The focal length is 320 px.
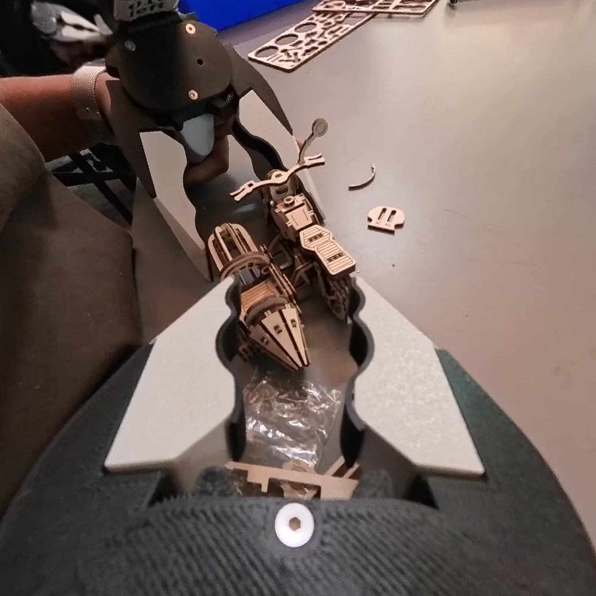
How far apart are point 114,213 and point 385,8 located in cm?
138.7

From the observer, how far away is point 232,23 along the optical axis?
1.679ft

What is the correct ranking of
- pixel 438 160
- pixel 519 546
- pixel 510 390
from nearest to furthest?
pixel 519 546
pixel 510 390
pixel 438 160

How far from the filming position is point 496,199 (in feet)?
0.77

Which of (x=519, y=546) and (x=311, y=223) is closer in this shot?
(x=519, y=546)

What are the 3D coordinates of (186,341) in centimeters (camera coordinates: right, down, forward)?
(-3.3, 1.3, 9.3)

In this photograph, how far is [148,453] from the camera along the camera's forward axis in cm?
6.3

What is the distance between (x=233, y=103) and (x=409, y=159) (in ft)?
0.49

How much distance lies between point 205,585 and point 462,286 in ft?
0.68

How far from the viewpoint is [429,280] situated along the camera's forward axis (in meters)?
0.21

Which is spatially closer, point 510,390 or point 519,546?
point 519,546

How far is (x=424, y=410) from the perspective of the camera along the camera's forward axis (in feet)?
0.24

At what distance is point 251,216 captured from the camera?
0.28 m

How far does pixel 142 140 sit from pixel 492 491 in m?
0.24

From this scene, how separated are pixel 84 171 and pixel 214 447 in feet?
3.50

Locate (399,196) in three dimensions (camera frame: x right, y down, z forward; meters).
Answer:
(0.081, -0.080, 0.256)

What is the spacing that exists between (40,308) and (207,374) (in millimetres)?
138

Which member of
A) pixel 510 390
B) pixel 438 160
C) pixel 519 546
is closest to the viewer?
pixel 519 546

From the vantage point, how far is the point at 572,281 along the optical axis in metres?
0.19

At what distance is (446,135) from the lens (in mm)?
284

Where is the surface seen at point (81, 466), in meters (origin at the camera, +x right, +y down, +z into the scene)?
(-0.042, 0.033, 0.060)

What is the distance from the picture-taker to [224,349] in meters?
0.10
